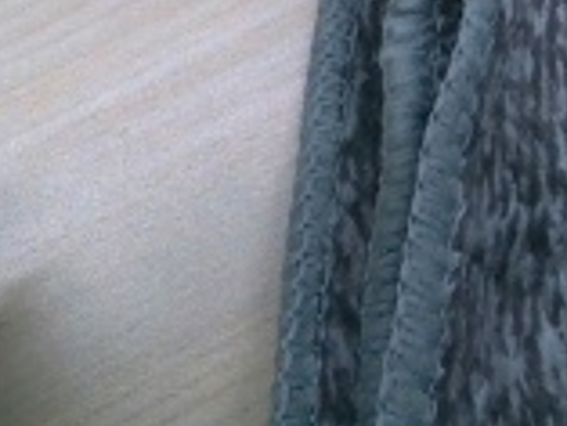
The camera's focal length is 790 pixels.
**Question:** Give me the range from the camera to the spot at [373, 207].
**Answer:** 9.8 cm

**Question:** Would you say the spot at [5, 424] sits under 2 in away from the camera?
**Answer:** no

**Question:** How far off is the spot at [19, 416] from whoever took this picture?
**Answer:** 9.7 cm

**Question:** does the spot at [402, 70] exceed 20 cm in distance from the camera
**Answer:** no

